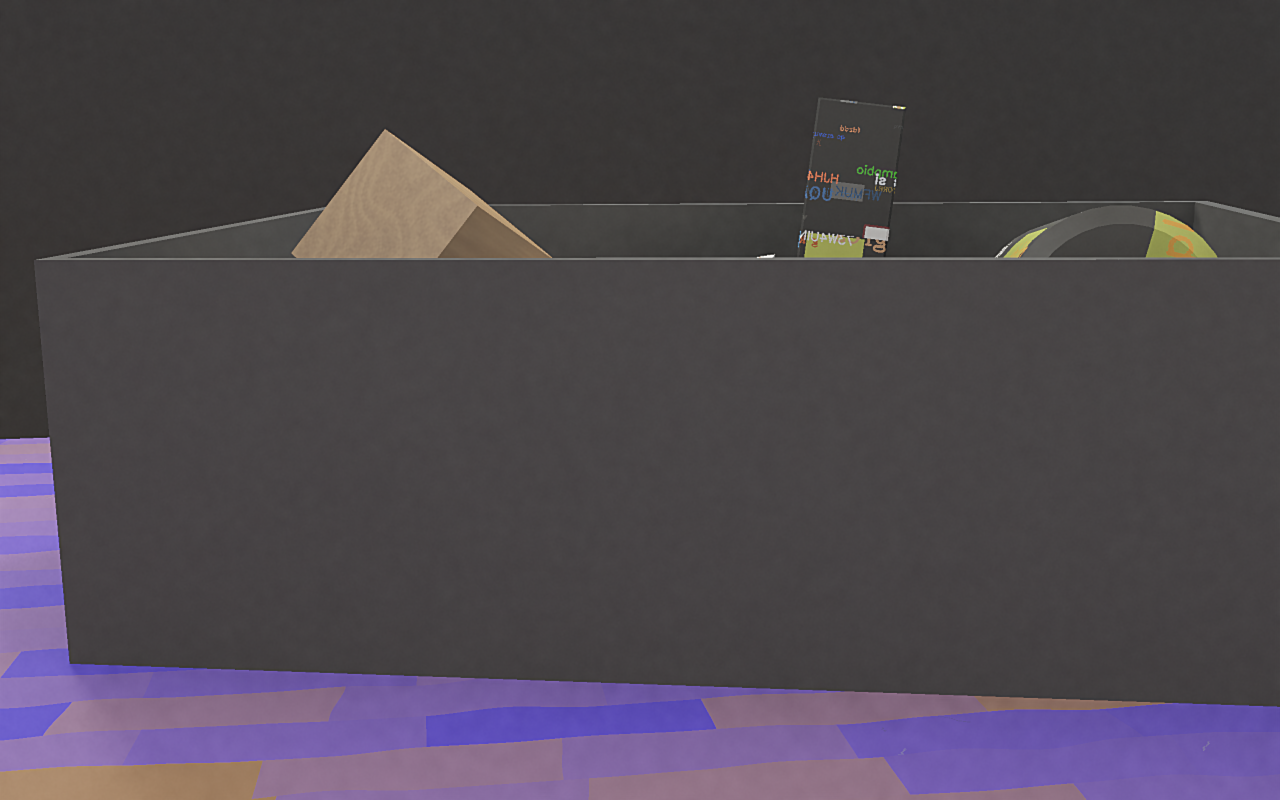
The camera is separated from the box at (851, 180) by 52.8 centimetres.
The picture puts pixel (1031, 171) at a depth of 115.2 centimetres.
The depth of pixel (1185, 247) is 46.1 centimetres.
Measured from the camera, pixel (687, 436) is 40.6 centimetres away.
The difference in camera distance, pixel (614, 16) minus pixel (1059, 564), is 69.2 centimetres.
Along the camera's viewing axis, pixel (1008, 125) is 114.3 centimetres out.
